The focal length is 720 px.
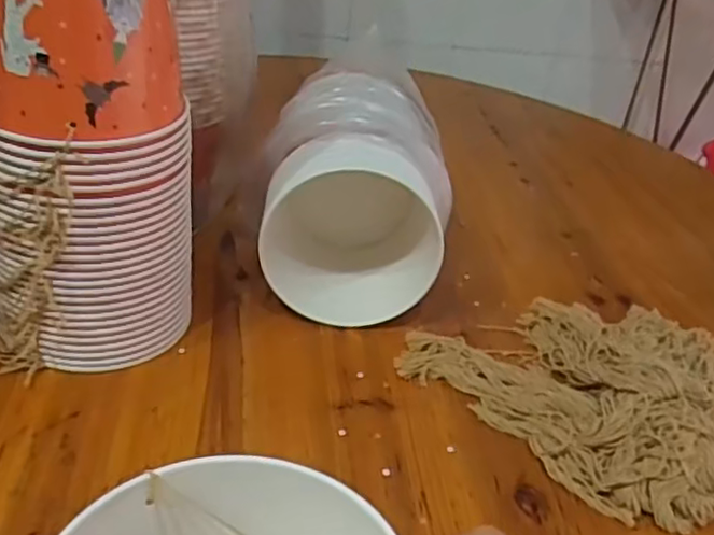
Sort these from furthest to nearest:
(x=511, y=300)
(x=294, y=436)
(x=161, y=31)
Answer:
(x=511, y=300)
(x=294, y=436)
(x=161, y=31)

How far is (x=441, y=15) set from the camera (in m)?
1.568

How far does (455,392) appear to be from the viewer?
2.060ft

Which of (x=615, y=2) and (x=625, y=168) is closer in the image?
(x=625, y=168)

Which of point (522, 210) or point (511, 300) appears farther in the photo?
point (522, 210)

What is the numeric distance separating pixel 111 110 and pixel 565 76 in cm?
136.9

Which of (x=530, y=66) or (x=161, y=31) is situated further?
(x=530, y=66)

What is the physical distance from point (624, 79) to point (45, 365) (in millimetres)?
1477

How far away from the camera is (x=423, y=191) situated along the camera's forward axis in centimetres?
65.6

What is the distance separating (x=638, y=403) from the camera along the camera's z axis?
1.856 feet

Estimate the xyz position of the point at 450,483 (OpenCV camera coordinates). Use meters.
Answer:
(0.071, 0.163, 0.545)

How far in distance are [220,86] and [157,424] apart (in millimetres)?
350

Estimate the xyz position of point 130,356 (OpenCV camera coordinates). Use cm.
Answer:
(-19.4, 7.7, 62.1)

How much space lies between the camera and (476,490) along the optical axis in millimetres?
541

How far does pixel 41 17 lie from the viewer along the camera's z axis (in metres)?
0.459

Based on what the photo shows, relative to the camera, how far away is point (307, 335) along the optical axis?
679 mm

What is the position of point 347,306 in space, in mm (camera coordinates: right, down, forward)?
(-9, 37, 683)

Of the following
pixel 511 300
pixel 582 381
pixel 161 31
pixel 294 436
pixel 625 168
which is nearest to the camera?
pixel 161 31

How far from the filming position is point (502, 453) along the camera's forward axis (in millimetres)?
574

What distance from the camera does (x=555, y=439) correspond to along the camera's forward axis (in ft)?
1.893

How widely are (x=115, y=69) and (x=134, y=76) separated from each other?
1.6cm

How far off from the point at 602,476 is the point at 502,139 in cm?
71.4

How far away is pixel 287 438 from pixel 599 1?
1.358 metres
